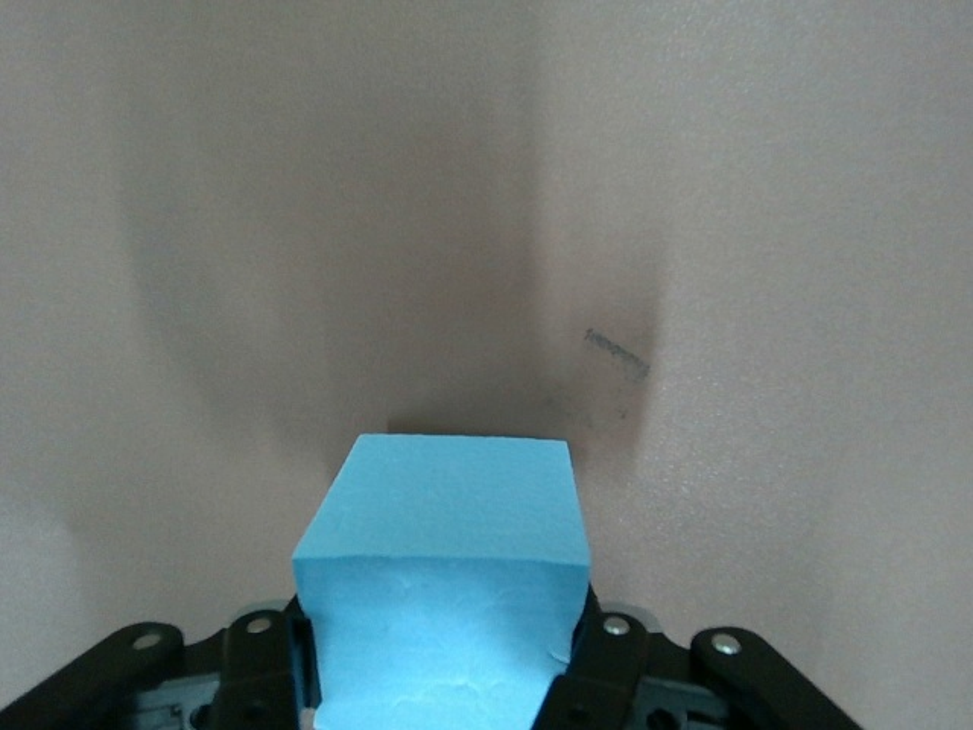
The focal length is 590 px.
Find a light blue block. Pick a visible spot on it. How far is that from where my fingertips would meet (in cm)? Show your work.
Where the fingertips would meet: pixel (454, 594), depth ≈ 16.4 cm
Light blue block: pixel (444, 558), depth ≈ 11.7 cm
Forward = object depth − fingertip depth = 11.7 − 16.4 = -4.7 cm
Right of the fingertips ≈ 0.1 cm
Down from the fingertips ≈ -2.5 cm
Straight-line distance = √(forward² + right² + down²) = √((-4.7)² + 0.1² + (-2.5)²) = 5.3 cm
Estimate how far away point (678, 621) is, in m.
0.179
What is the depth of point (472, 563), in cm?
11.7
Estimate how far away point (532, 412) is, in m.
0.166
